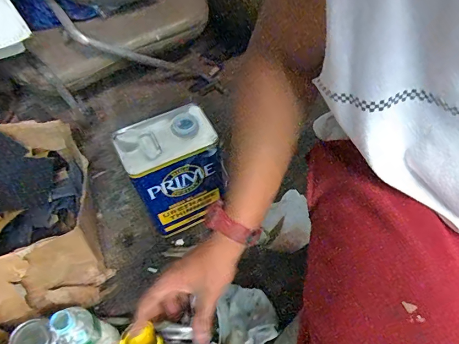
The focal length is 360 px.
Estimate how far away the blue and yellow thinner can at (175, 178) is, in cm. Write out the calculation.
Edge pixels: (155, 116), (201, 223)
Real size ≈ 23.4 cm
Size in the image = √((201 − 155)² + (223 − 116)²) = 116 px
Depth = focal length × real size / size in the image = 360 × 23.4 / 116 = 72.6 cm
